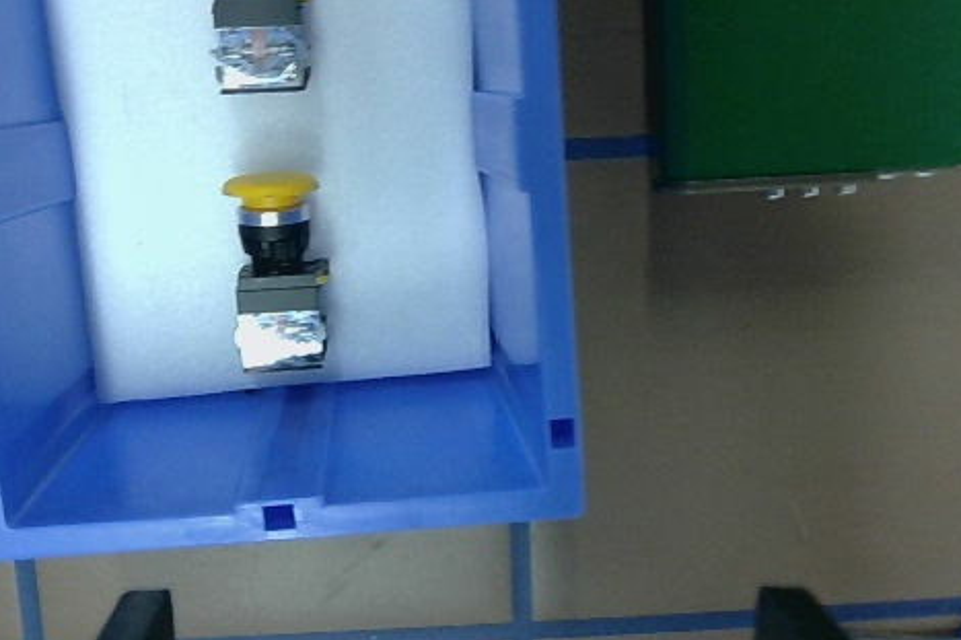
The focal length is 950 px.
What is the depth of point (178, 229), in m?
0.403
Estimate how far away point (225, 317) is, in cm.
41.0
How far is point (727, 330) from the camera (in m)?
0.454
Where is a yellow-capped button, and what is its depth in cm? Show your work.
Pixel: (262, 190)
Endpoints: (227, 194), (317, 187)
Size in pixels = √((317 - 227)² + (194 - 187)²) = 90 px
Real size ≈ 3.5 cm
Distance = focal length × real size / size in pixels = 950 × 3.5 / 90 = 36.9 cm
